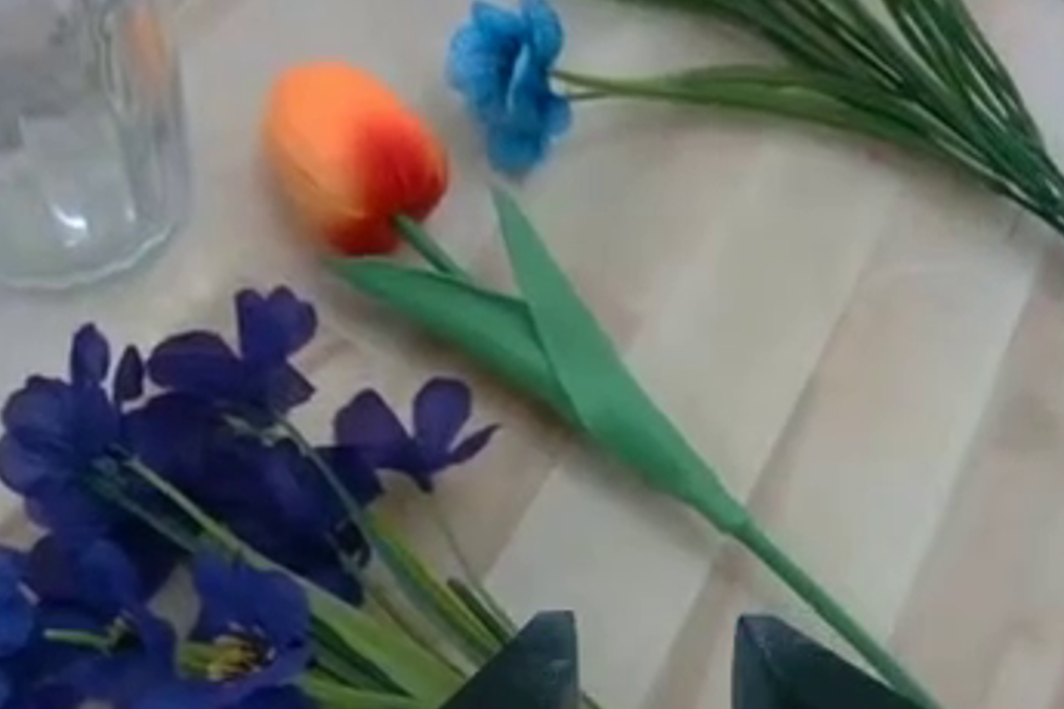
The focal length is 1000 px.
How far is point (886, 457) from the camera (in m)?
0.26
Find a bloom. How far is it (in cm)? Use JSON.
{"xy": [414, 454], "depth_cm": 19.8}
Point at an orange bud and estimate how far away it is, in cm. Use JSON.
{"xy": [353, 149], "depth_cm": 21.4}
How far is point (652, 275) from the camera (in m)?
0.26
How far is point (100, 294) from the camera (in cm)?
21.7
